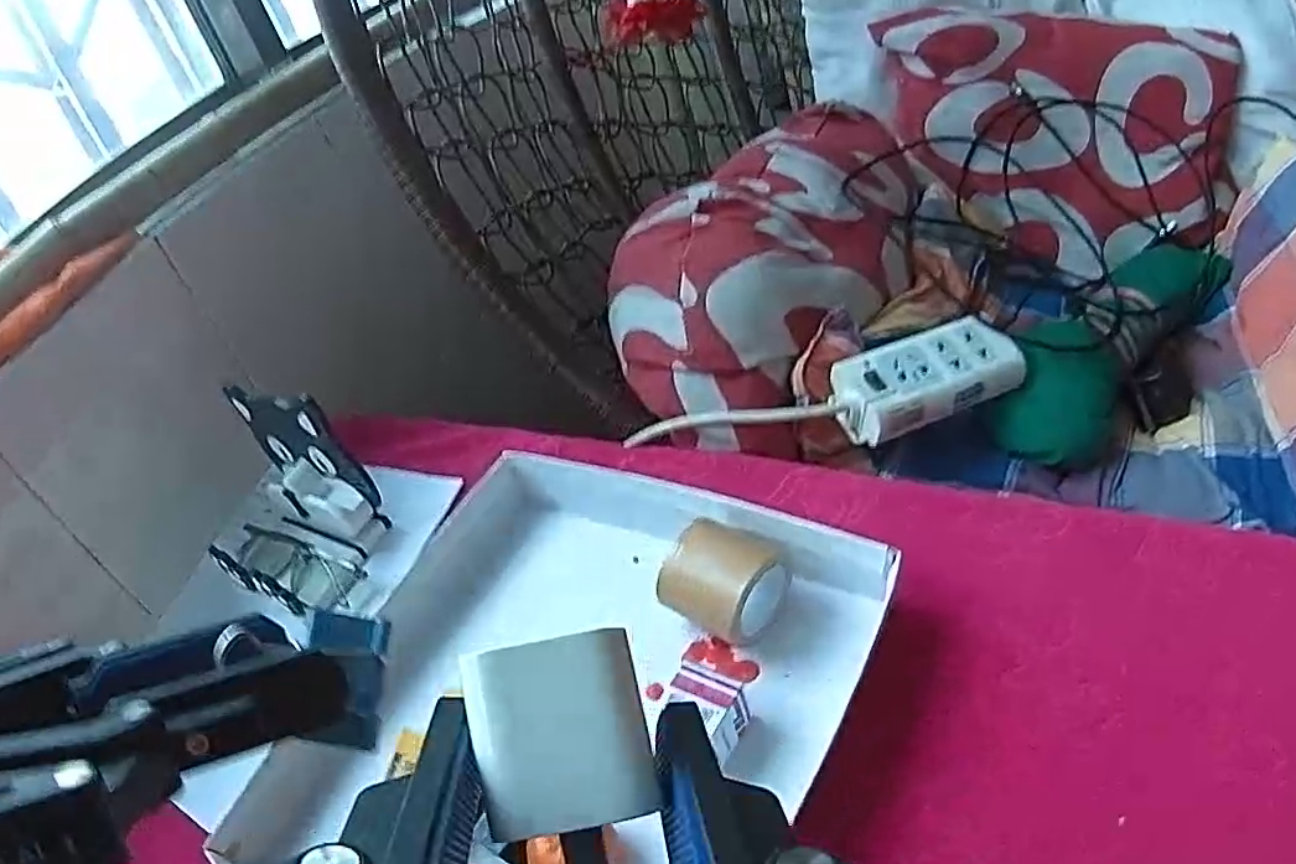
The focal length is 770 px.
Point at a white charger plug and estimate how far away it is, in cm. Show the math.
Pixel: (559, 738)
Edge pixels: (541, 639), (577, 829)
Apparent size = sqrt((577 - 541)**2 + (829 - 639)**2) = 193 px
Physical size ~ 2.7 cm
Depth = focal length * physical size / apparent size = 770 * 2.7 / 193 = 10.8 cm
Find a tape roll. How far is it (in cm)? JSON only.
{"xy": [720, 579], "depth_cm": 35.2}
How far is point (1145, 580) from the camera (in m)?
0.307
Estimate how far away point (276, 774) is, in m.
0.381
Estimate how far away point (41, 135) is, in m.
0.554
